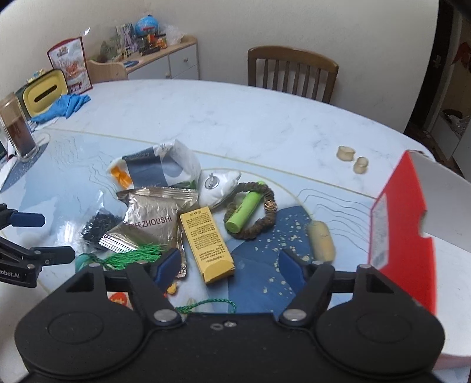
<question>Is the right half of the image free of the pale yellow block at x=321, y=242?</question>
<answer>No</answer>
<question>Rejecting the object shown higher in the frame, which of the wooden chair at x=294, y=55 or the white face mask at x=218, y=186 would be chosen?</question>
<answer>The white face mask</answer>
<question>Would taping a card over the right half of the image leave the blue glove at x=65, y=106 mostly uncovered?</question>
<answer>Yes</answer>
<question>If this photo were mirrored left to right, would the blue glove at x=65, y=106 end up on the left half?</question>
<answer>No</answer>
